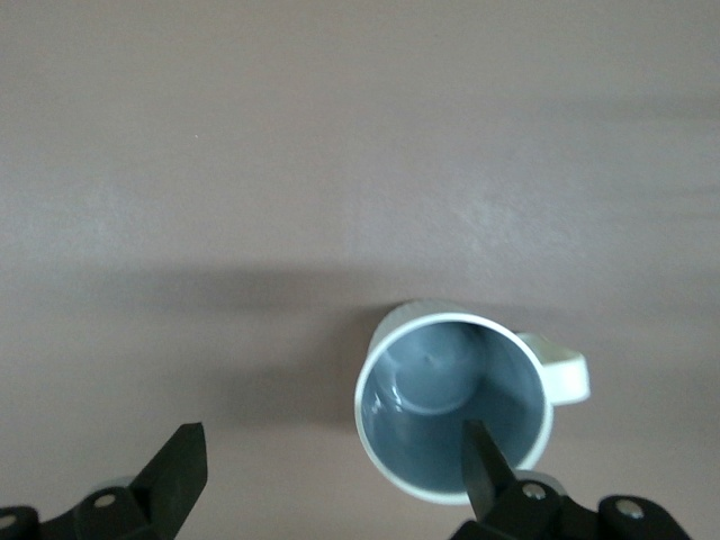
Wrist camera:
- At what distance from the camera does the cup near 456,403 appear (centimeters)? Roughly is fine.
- 27 centimeters
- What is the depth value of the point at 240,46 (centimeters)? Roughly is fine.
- 27 centimeters
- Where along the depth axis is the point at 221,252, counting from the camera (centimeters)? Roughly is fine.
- 28 centimeters
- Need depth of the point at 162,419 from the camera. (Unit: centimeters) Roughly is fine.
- 28 centimeters
